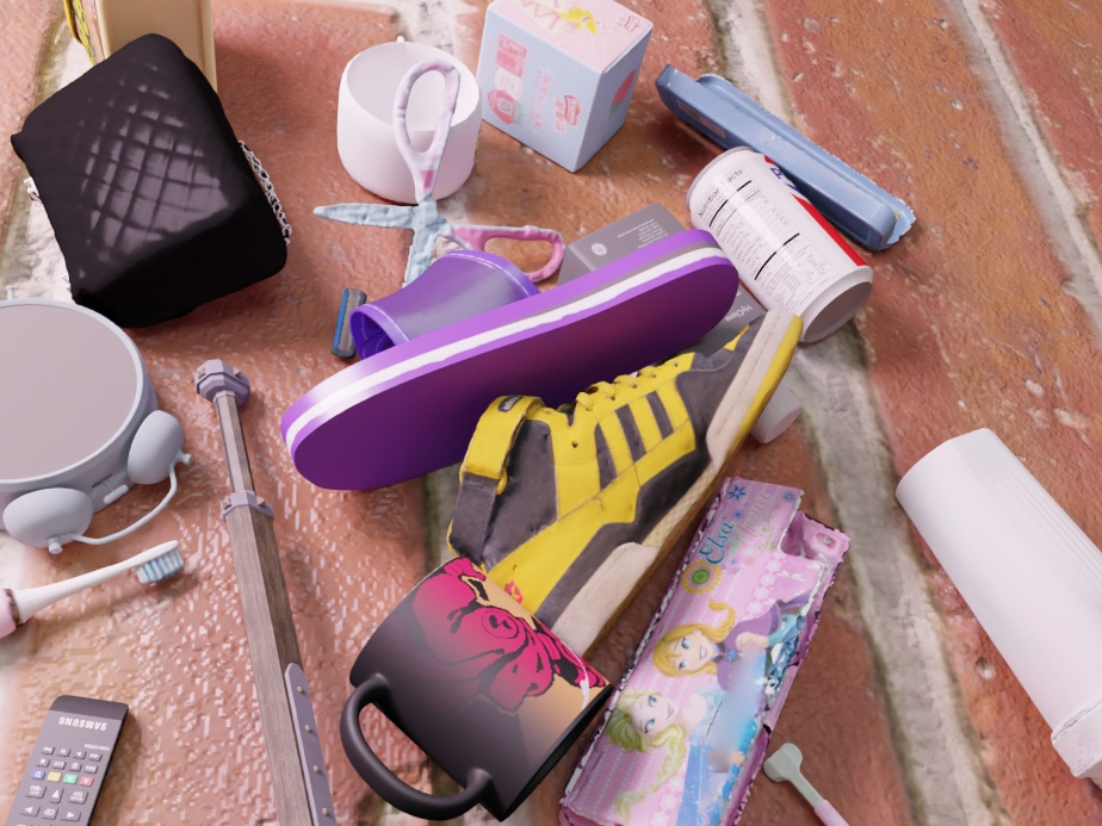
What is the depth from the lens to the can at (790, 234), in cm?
75.5
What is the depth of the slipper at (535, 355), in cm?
62.1
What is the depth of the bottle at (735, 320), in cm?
70.9
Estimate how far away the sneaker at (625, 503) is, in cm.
61.0
